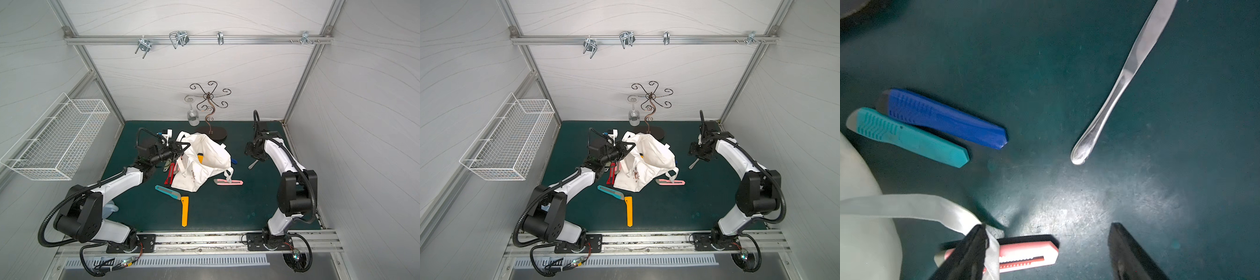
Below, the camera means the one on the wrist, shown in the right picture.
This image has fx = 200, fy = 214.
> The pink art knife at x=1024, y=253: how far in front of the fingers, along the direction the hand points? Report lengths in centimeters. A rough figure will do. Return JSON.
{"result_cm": 9}
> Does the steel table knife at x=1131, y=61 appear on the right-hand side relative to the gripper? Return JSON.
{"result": true}
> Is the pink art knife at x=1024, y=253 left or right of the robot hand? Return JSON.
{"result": "left"}
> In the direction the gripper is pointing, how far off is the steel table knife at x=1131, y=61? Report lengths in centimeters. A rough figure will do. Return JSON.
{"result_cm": 13}
